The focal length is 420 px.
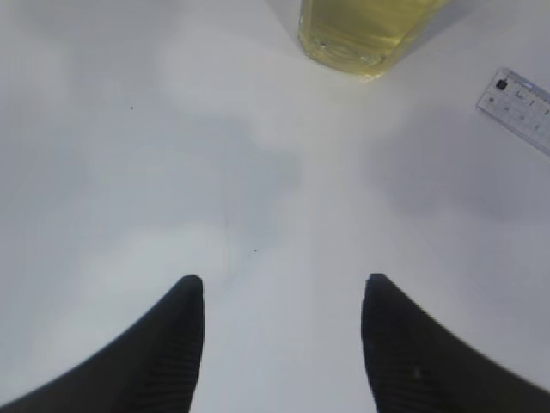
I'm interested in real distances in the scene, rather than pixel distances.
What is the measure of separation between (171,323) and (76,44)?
9.10 inches

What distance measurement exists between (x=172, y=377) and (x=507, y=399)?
0.205 feet

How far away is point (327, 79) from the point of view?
25.7 cm

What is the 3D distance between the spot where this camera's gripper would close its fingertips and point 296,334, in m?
0.146

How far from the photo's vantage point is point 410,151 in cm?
25.5

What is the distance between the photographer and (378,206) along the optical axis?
0.837 ft

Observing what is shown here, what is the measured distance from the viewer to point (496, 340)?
252mm

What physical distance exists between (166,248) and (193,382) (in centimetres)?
15.8

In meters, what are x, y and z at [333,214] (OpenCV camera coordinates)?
(0.036, 0.013, 0.256)

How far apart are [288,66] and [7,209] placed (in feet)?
0.634

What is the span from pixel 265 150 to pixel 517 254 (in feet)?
0.532

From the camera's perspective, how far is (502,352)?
25.2 cm

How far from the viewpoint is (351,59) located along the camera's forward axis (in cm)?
23.8

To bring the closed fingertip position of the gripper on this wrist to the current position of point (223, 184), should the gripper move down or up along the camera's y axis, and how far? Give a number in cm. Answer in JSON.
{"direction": "up", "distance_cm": 3.7}

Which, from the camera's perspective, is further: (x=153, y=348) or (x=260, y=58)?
(x=260, y=58)

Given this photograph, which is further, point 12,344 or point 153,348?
point 12,344

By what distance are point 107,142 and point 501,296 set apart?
0.254m

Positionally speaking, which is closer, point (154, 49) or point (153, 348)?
point (153, 348)

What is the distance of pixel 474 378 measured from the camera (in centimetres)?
7.1

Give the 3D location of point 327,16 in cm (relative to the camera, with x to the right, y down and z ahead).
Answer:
(2.5, -8.3, 20.1)

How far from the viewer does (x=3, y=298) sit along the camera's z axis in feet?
0.859

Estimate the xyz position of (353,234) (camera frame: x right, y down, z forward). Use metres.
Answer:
(0.047, 0.025, 0.255)

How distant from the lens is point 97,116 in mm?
261

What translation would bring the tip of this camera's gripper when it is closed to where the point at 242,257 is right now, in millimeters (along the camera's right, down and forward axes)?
(-22, 8, 137)

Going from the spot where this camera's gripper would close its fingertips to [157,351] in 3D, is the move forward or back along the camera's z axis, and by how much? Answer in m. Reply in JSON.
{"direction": "back", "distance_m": 0.040}
